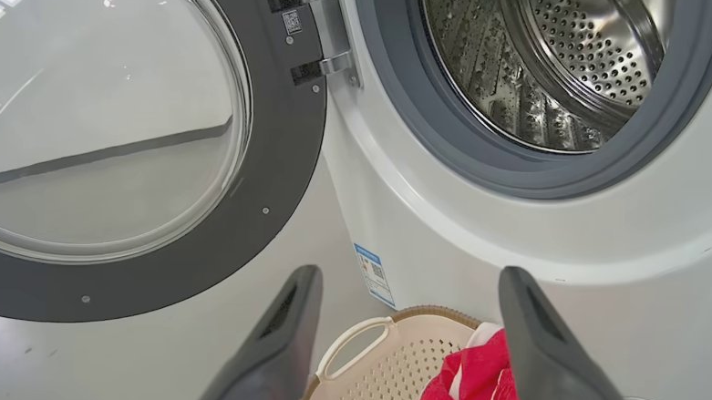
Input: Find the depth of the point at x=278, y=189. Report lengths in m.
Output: 0.540m.
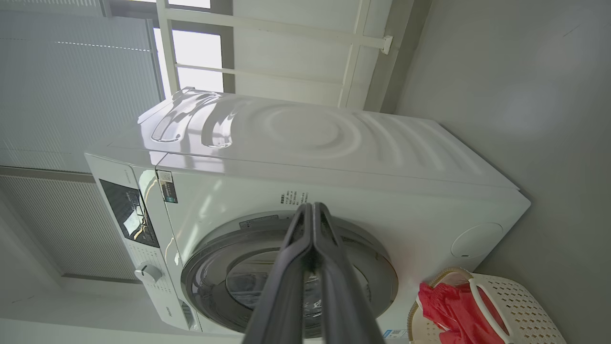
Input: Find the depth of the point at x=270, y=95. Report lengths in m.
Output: 1.264m.
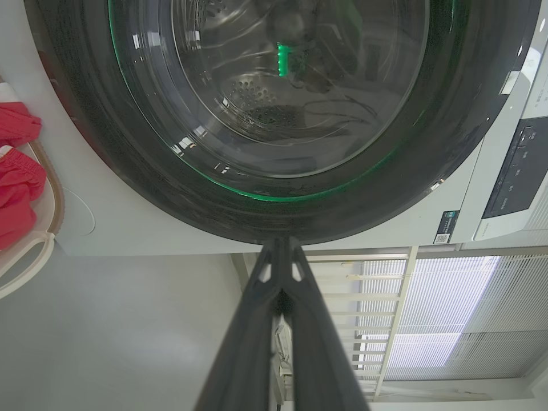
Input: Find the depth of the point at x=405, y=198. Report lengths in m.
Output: 0.352m.
